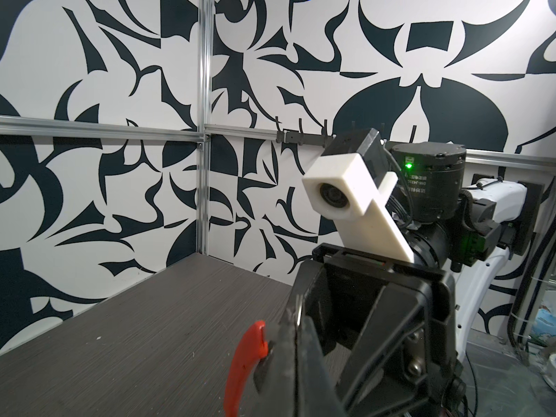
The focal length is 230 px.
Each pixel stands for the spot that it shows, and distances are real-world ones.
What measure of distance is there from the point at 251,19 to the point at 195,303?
815mm

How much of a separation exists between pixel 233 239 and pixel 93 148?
0.498 meters

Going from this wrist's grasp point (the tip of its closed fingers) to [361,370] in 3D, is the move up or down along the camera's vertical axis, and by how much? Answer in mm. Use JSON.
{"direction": "down", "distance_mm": 23}

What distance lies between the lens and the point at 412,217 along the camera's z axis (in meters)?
0.188

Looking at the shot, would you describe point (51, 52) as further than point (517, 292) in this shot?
No

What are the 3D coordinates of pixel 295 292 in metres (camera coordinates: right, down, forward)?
(0.013, 0.053, 0.160)

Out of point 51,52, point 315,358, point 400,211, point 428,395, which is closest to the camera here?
point 315,358

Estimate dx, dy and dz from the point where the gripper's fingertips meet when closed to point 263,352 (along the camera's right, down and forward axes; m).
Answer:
(-0.013, 0.022, 0.028)

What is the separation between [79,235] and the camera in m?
0.610

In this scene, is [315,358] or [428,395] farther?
[428,395]

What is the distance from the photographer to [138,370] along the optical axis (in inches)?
18.89

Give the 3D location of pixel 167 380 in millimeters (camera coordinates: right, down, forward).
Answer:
(-204, 299, 464)

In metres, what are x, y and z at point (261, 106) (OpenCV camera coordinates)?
(-0.049, -0.318, 0.765)

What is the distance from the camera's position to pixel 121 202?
0.683 metres

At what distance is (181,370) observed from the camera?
482 mm

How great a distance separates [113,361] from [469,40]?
39.91 inches

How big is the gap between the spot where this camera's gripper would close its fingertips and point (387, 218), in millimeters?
83

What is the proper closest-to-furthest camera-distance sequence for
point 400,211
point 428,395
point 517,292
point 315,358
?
point 315,358 < point 428,395 < point 400,211 < point 517,292

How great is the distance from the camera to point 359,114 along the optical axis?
0.639 metres

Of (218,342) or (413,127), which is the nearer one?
(218,342)

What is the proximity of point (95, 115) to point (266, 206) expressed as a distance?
0.509 m

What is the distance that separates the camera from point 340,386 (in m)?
0.106

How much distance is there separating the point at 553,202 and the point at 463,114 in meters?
0.273

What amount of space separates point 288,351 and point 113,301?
75.0cm

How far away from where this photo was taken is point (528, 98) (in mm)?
479

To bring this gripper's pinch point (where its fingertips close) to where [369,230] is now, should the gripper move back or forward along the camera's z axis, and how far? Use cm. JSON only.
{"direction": "forward", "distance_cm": 5.5}

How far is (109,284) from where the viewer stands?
2.277 ft
